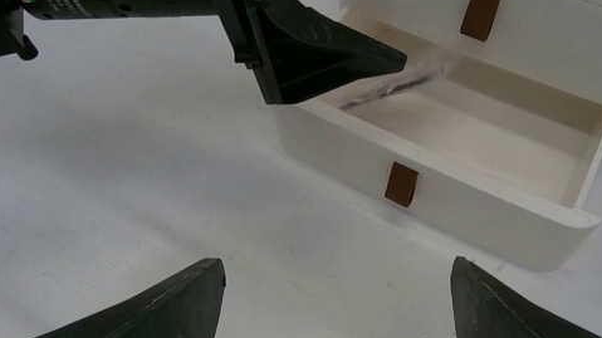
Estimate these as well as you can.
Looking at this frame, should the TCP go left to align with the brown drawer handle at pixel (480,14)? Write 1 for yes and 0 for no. 0
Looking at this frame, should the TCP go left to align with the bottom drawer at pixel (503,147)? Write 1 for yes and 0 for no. 0
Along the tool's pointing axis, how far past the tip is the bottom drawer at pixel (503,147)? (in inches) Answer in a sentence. Depth-wise, along the approach, the bottom drawer at pixel (503,147) lies in front of the fingers by 9.6 in.
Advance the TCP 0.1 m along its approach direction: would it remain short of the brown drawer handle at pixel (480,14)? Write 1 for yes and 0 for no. 1
